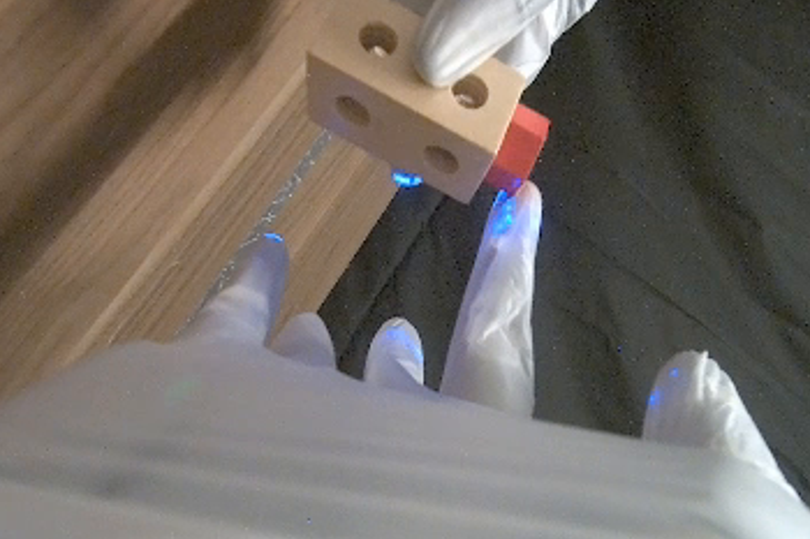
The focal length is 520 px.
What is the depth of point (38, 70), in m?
0.170
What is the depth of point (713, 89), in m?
0.761
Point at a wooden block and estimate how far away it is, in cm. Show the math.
Pixel: (403, 93)
Endpoints: (316, 40), (498, 145)
Apparent span = sqrt((498 - 316)^2 + (145 - 40)^2) = 210 px
Actual span: about 5.9 cm
Depth = focal length * actual span / apparent span = 520 * 5.9 / 210 = 14.6 cm
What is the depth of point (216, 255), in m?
0.338
